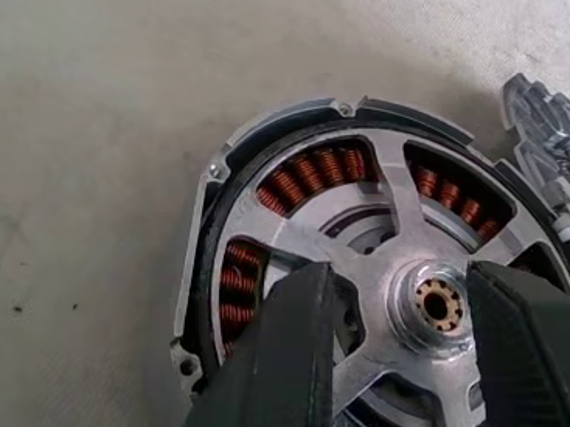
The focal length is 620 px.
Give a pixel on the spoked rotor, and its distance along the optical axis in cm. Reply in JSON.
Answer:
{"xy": [418, 309], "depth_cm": 11.4}

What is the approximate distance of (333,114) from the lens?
13.8 cm

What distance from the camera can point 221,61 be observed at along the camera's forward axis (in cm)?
14.5

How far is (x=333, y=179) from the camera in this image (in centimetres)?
12.7

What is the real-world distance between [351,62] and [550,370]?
117 millimetres

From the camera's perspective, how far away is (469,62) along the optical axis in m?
0.191

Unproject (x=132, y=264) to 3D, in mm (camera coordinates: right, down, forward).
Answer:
(-27, 9, 112)

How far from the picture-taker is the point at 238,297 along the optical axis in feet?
0.353

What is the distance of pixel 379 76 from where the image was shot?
16.8 centimetres

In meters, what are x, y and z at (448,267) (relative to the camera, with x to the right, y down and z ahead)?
(0.033, 0.011, 0.122)

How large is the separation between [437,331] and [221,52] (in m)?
0.082

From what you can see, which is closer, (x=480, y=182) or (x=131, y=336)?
(x=131, y=336)

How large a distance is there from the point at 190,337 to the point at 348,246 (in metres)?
0.038

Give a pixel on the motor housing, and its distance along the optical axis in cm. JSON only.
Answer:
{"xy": [348, 365], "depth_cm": 10.7}

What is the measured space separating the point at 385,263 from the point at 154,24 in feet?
0.249

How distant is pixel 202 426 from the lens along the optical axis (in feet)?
0.216

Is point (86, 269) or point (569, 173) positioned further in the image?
point (569, 173)

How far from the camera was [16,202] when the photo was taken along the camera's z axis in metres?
0.111

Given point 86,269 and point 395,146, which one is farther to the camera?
point 395,146
